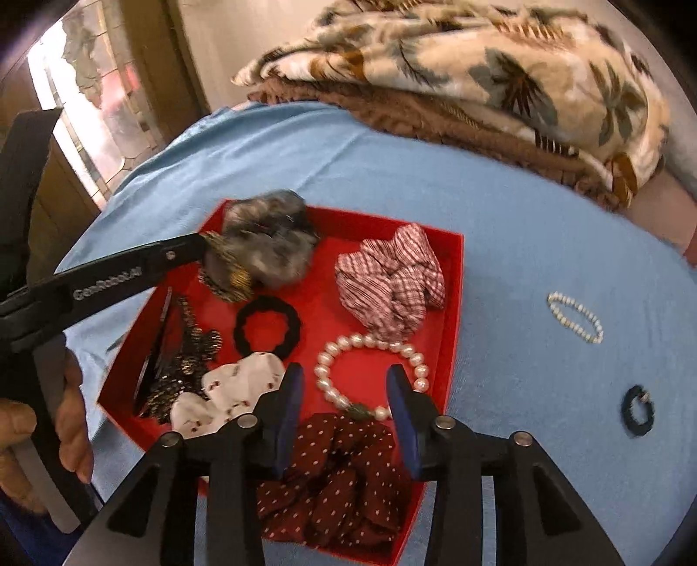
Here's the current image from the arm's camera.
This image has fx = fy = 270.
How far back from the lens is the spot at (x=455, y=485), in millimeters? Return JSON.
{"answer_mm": 51}

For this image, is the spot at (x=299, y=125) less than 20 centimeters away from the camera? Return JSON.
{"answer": false}

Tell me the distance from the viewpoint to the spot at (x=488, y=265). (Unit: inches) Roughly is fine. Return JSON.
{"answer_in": 9}

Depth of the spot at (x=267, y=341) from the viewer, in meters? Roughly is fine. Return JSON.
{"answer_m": 0.19}

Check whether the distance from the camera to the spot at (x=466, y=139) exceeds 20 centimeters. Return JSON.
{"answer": true}

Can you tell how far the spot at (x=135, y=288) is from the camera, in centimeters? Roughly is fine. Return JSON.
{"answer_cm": 8}

